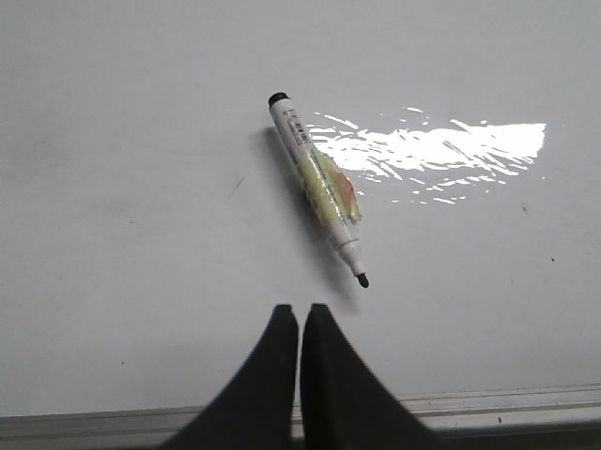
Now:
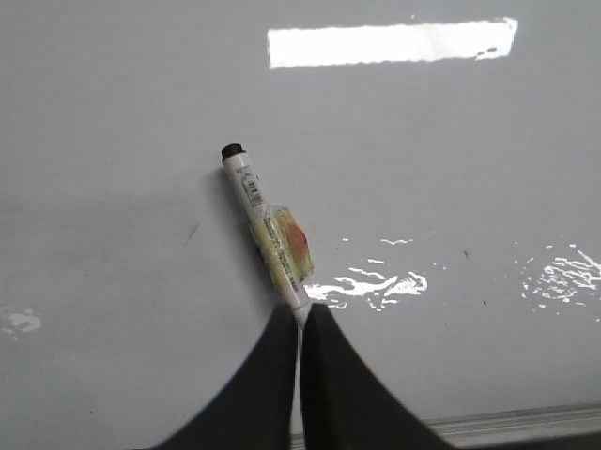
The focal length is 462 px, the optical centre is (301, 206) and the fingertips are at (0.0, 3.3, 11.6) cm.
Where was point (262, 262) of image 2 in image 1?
[308, 208]
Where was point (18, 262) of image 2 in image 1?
[67, 208]
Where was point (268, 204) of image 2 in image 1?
[314, 145]
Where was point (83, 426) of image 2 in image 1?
[113, 378]
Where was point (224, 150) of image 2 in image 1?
[270, 99]
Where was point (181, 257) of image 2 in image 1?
[226, 207]
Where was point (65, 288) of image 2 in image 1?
[110, 233]
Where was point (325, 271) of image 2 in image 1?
[374, 222]
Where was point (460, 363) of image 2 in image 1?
[533, 324]
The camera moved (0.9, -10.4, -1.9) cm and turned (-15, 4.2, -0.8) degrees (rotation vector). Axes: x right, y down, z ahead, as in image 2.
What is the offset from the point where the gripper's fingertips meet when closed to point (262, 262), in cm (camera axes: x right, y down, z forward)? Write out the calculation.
In image 1: (308, 208)
Lens distortion: small
Without the rotation = (308, 208) rotated by (15, -4.2, 0.8) degrees = (274, 84)
Shift in y = 84 − 262 = -178 px
Pixels from centre = 84 − 206 = -122 px
Depth = (focal length × move down − pixels from centre × move ahead) ÷ shift = (462 × (-10.4) − (-122) × (-1.9)) ÷ (-178) = (-4804.8 − 231.8) ÷ (-178) = -5036.6 ÷ (-178) = 28.3 cm
Right of the camera = (x − centre x) × depth ÷ focal length = (262 − 301) × 28.3 ÷ 462 = -2.4 cm
Down from the camera = (y − centre y) × depth ÷ focal length = (262 − 206) × 28.3 ÷ 462 = 3.4 cm
From the fingertips = (right, down, depth) − fingertips = (-2.4, 3.4, 28.3) − (0.0, 3.3, 11.6) = (-2.4, 0.1, 16.7) cm
If I closed now, would that point be between the fingertips? no
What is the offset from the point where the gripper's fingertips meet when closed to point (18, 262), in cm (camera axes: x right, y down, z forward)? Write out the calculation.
In image 1: (67, 208)
Lens distortion: small
Without the rotation = (67, 208) rotated by (15, -4.2, 0.8) degrees = (14, 78)
Shift in y = 78 − 262 = -184 px
Pixels from centre = 78 − 206 = -128 px
Depth = (focal length × move down − pixels from centre × move ahead) ÷ shift = (462 × (-10.4) − (-128) × (-1.9)) ÷ (-184) = (-4804.8 − 243.2) ÷ (-184) = -5048 ÷ (-184) = 27.4 cm
Right of the camera ≈ -16.6 cm
Down from the camera ≈ 3.3 cm
From the fingertips = (right, down, depth) − fingertips = (-16.6, 3.3, 27.4) − (0.0, 3.3, 11.6) = (-16.6, 0.0, 15.8) cm
If I closed now, would that point be between the fingertips? no
